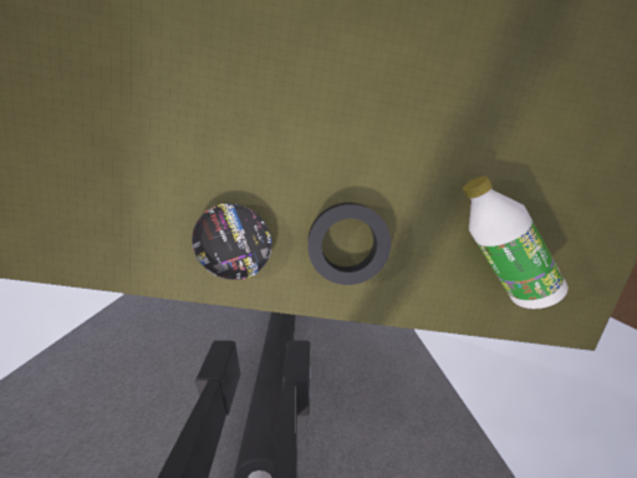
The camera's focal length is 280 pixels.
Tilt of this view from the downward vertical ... 15°
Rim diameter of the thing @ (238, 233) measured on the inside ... 10 centimeters
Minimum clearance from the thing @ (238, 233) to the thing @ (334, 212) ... 5 centimeters
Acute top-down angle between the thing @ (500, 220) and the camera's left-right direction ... 53°
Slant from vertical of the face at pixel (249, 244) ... 90°
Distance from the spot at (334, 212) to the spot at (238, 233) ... 14 centimeters
